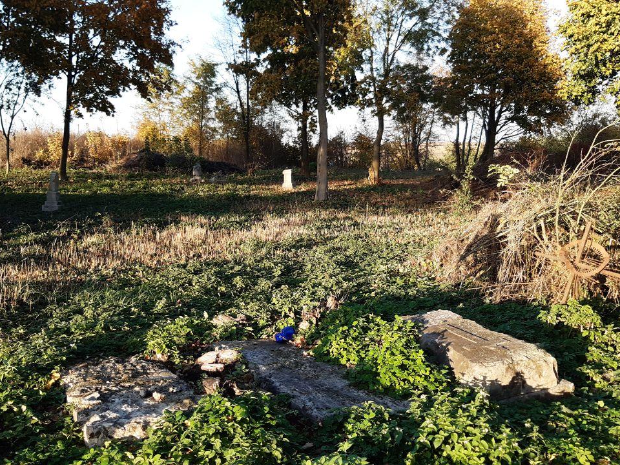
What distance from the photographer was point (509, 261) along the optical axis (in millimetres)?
6637

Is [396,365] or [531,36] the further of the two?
[531,36]

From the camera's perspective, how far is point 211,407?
127 inches

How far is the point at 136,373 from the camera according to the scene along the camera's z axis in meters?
4.40

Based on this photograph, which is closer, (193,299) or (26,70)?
(193,299)

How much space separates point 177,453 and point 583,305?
15.6ft

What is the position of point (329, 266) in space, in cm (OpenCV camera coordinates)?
(33, 59, 805)

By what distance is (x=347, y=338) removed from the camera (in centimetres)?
486

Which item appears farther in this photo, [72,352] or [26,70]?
[26,70]

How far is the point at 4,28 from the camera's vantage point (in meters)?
16.2

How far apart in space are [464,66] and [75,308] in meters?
24.4

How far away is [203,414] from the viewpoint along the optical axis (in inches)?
123

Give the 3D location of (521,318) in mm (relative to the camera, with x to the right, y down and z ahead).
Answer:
(2650, 1074, 5917)

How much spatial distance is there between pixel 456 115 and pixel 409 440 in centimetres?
2967

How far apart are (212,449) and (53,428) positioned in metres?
1.58

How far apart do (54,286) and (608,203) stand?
26.2 ft

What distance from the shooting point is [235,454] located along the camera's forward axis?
108 inches

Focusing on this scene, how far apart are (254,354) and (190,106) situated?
32.2 metres

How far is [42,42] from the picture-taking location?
55.4 ft

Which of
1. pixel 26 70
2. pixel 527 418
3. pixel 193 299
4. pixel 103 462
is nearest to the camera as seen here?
pixel 103 462

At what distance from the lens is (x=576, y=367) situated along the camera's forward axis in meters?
4.67

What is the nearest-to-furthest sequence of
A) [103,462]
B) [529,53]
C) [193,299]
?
[103,462], [193,299], [529,53]

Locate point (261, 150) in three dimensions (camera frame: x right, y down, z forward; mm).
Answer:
(-3462, -5778, 32783)
